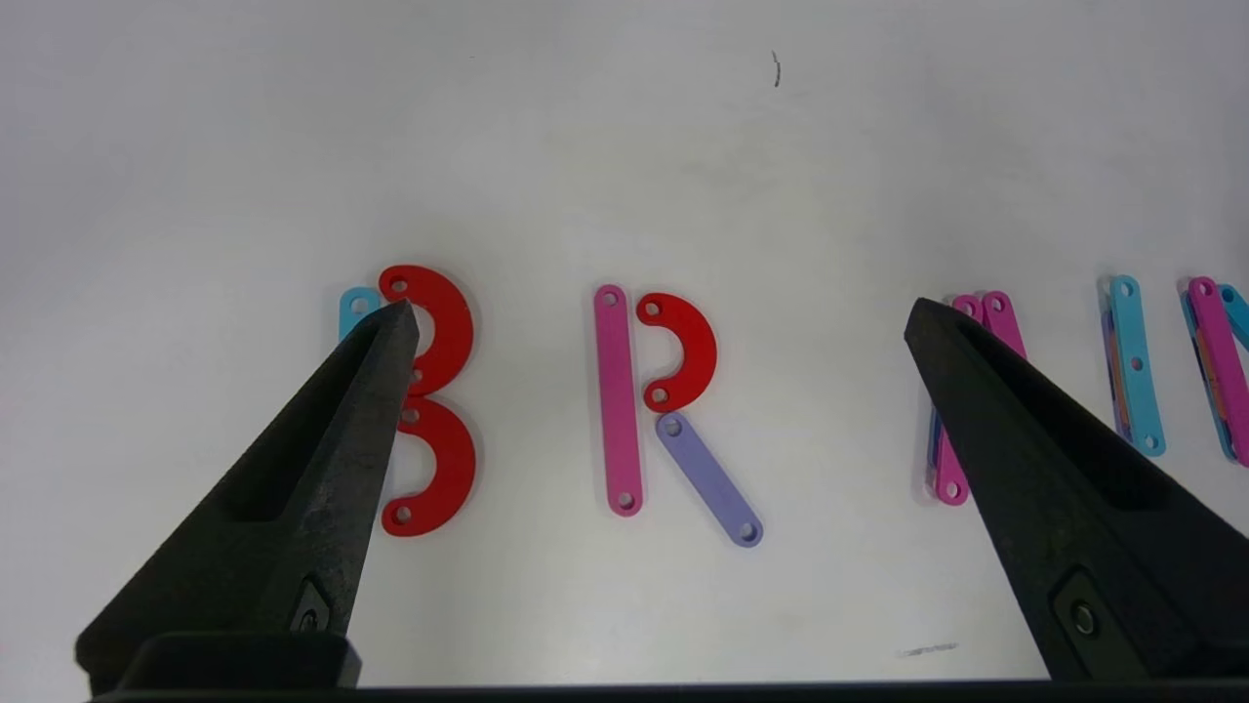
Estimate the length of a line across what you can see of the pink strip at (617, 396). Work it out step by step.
Real size ≈ 13.1 cm
Edge pixels: (610, 284), (626, 516)
Size in the image = √((626 − 610)² + (516 − 284)²) = 233 px
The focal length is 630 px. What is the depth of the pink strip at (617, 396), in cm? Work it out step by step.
Distance = focal length × real size / size in the image = 630 × 13.1 / 233 = 35.4 cm
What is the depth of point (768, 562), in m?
0.352
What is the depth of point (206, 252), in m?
0.338
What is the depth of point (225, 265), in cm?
33.8
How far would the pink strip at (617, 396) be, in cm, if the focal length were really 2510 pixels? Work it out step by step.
Distance = focal length × real size / size in the image = 2510 × 13.1 / 233 = 141.1 cm
